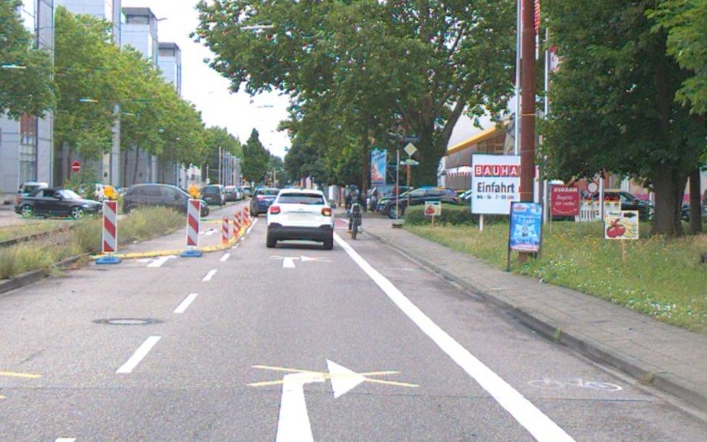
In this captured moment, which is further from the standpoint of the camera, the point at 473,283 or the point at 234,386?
the point at 473,283

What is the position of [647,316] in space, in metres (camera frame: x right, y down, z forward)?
(3.67, 1.13, 16.92)

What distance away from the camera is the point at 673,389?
11.3 meters

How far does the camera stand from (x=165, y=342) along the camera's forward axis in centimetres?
1425

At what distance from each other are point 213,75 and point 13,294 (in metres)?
57.0

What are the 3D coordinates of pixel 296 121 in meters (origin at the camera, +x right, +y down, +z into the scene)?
(-3.32, -5.57, 79.15)

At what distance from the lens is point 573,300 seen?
19475 mm

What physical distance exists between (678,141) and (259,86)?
36.3 meters

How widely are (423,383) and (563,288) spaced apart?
35.0ft

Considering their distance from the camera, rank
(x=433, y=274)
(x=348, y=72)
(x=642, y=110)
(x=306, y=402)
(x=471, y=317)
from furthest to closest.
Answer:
(x=348, y=72)
(x=642, y=110)
(x=433, y=274)
(x=471, y=317)
(x=306, y=402)

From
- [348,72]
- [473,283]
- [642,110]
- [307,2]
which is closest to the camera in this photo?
[473,283]

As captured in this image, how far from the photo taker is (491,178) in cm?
4828

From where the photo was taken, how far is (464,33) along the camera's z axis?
7047cm

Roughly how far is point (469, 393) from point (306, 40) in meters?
61.4

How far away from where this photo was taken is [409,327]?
1671 cm

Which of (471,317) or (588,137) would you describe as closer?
(471,317)

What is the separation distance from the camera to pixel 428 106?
76559 mm

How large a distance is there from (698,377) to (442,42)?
2443 inches

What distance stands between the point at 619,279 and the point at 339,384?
12.3m

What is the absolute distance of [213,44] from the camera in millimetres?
75784

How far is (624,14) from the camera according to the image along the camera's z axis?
144 feet

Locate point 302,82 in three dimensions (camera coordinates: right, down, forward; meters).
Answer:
(-2.76, -7.08, 72.68)
